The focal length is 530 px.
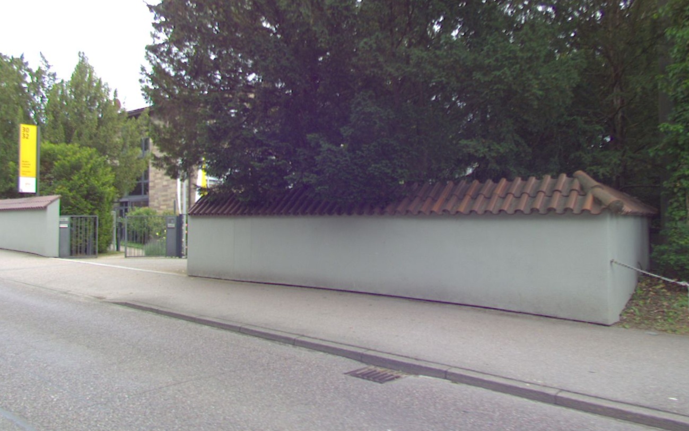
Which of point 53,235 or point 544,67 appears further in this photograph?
point 53,235

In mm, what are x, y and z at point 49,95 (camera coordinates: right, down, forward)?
(-15230, -6008, 26310)

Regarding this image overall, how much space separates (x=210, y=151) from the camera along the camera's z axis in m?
12.4

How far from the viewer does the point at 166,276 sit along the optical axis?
43.9 feet

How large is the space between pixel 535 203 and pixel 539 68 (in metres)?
1.86

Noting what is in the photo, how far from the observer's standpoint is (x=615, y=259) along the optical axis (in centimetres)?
719

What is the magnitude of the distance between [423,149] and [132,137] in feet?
69.8

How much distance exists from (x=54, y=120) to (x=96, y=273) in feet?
42.0

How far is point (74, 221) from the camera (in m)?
20.4

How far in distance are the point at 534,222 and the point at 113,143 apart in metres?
21.3

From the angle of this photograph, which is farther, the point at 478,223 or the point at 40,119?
the point at 40,119

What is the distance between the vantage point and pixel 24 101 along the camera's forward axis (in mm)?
25814

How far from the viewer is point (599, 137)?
1054 cm

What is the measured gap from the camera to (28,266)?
16.3 meters

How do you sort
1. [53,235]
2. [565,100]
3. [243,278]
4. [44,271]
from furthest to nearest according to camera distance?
[53,235], [44,271], [243,278], [565,100]

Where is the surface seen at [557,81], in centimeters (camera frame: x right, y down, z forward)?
(313, -192, 792)

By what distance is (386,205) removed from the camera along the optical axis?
9.28 m

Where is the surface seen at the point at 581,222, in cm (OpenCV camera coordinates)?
(319, 9, 736)

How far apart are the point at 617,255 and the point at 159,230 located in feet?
91.0

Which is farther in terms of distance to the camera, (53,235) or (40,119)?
(40,119)

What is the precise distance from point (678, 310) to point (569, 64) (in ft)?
12.9

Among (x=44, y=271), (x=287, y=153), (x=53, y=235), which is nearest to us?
(x=287, y=153)

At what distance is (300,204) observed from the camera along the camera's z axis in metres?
10.8
